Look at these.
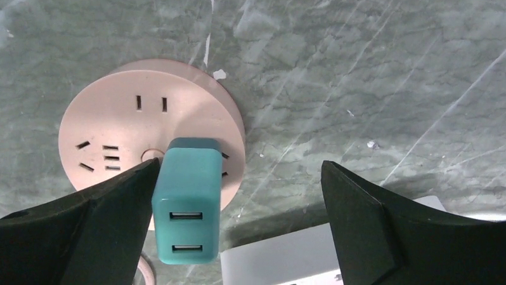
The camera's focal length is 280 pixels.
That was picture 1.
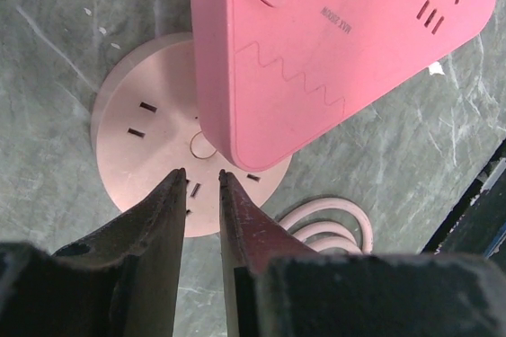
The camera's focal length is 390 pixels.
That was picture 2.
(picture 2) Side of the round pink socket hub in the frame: left.
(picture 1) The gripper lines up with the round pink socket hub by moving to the left.
